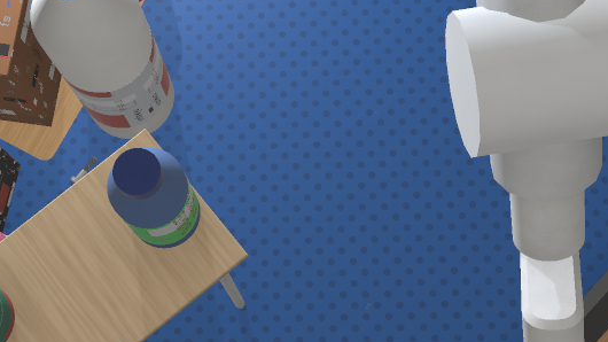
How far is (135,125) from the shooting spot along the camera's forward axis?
1068 millimetres

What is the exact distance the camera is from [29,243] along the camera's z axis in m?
0.810

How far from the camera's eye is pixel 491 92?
60.6 cm

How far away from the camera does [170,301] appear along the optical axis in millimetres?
799

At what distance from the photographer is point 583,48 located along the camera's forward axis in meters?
0.607

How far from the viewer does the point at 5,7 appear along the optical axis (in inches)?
38.04

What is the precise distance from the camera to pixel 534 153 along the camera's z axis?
648 millimetres

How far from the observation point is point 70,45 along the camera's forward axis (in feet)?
2.846

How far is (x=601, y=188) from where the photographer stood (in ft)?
3.579
